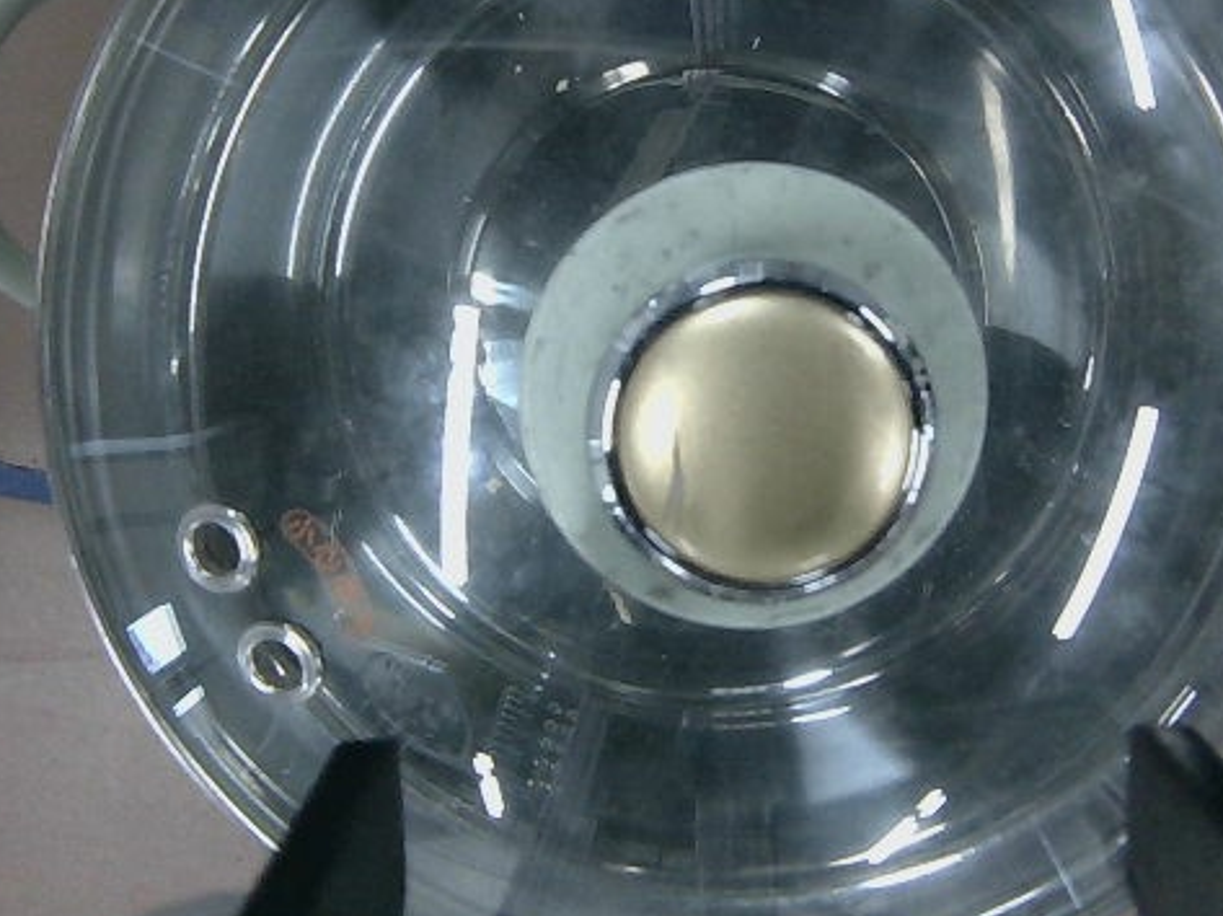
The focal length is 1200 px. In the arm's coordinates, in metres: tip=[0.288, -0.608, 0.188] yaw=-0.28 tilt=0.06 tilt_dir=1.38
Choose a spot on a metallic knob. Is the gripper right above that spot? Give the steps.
Metallic knob: pixel (764, 438)
Going straight down, the gripper lands at: (715, 492)
Offset right in the picture ≈ 0.001 m
Offset up in the picture ≈ 0.044 m
Picture right, in the arm's axes = (cos(yaw), sin(yaw)) = (cos(-0.28), sin(-0.28)) = (0.961, -0.276)
Picture up, in the arm's axes = (-sin(yaw), cos(yaw)) = (0.276, 0.961)
Move = offset right * picture right + offset up * picture up = 0.001 * (0.961, -0.276) + 0.044 * (0.276, 0.961) = (0.013, 0.042) m
Target = tip + move = (0.288, -0.608) + (0.013, 0.042) = (0.301, -0.566) m
Length of the move = sqrt(0.013^2 + 0.042^2) = 0.044 m
Lined up (within 0.02 m)? 0.044 >= 0.02, so no
